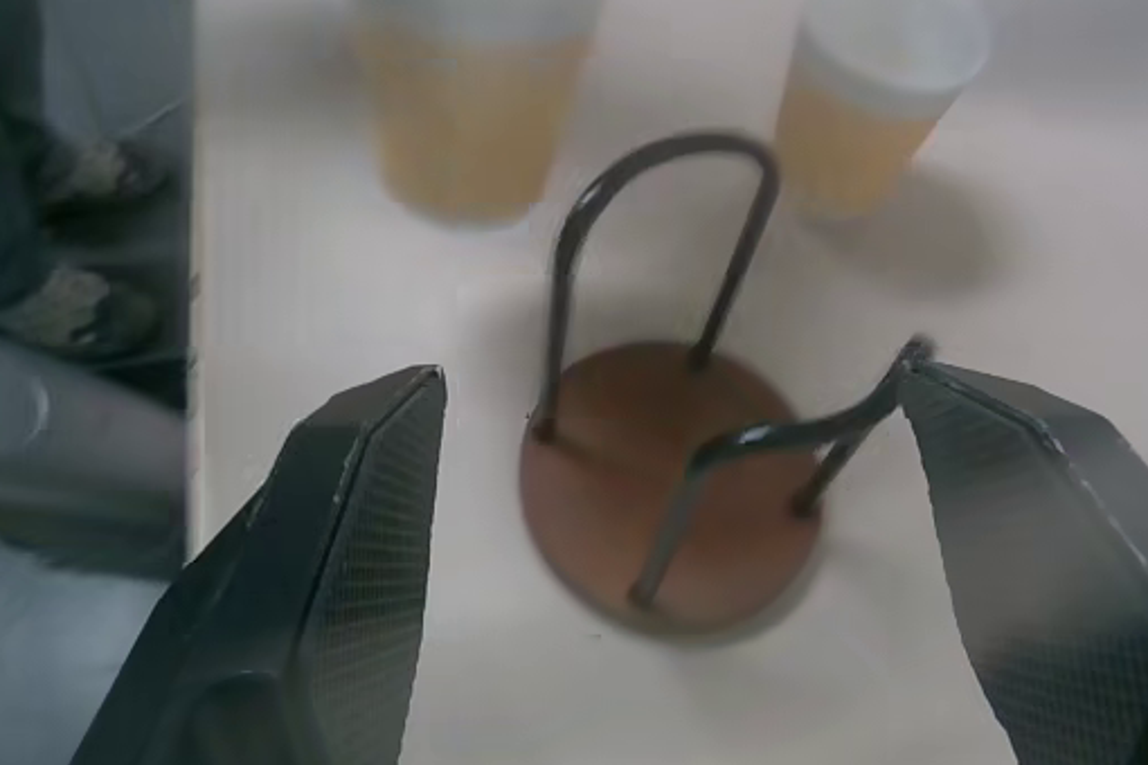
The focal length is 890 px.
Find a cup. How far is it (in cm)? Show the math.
Location: (894, 46)
Edge pixels: (798, 40), (928, 136)
Span in pixels = √((928 - 798)² + (136 - 40)²) = 162 px
Physical span ≈ 6.2 cm
Distance = focal length · physical span / span in pixels = 890 · 6.2 / 162 = 34.1 cm
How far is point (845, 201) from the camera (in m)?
0.364
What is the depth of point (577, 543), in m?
0.288
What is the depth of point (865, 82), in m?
0.311
